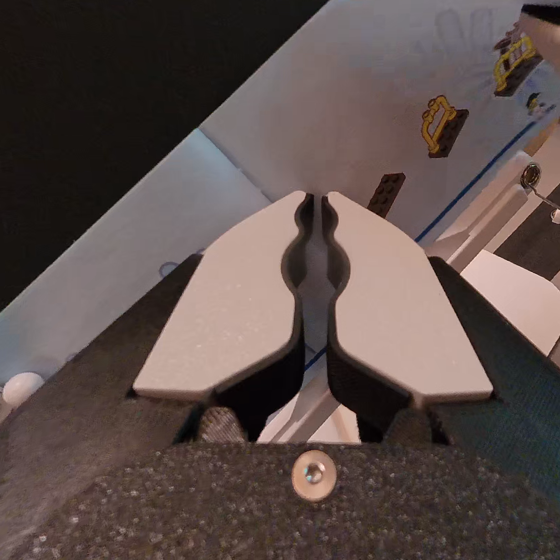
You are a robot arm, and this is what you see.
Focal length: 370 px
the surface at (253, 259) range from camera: 3.7 in.
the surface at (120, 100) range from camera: 4.3 in.
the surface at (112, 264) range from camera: 5.0 in.
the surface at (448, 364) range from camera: 2.7 in.
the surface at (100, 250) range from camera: 4.9 in.
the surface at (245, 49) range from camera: 4.4 in.
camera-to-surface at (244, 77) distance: 4.5 in.
